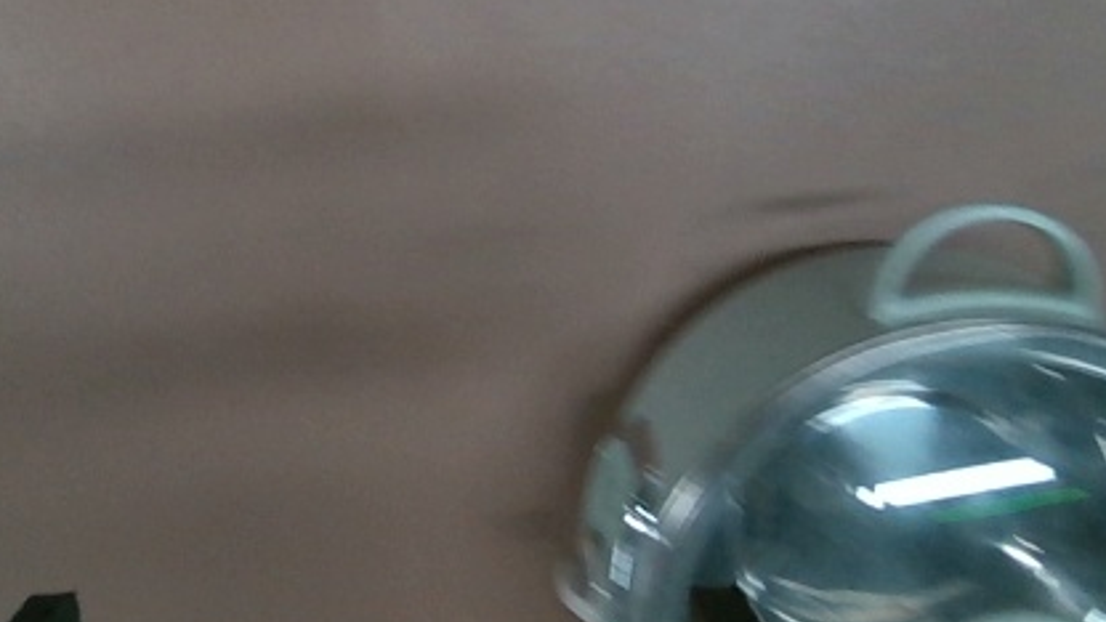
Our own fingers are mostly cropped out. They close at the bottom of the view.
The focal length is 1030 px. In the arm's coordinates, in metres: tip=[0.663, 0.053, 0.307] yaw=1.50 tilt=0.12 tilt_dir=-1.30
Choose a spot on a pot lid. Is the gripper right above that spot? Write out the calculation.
Pot lid: pixel (982, 522)
Where the gripper would land: (500, 257)
Error right in the picture ≈ 0.203 m
Error up in the picture ≈ -0.102 m
Picture right, in the arm's axes = (cos(yaw), sin(yaw)) = (cos(1.50), sin(1.50)) = (0.071, 0.997)
Picture up, in the arm's axes = (-sin(yaw), cos(yaw)) = (-0.997, 0.071)
Move = error right * picture right + error up * picture up = 0.203 * (0.071, 0.997) + (-0.102) * (-0.997, 0.071) = (0.116, 0.195) m
New position = tip + move = (0.663, 0.053) + (0.116, 0.195) = (0.779, 0.248) m
Length of the move = sqrt(0.116^2 + 0.195^2) = 0.227 m
Lined up (within 0.02 m)? 0.227 >= 0.02, so no
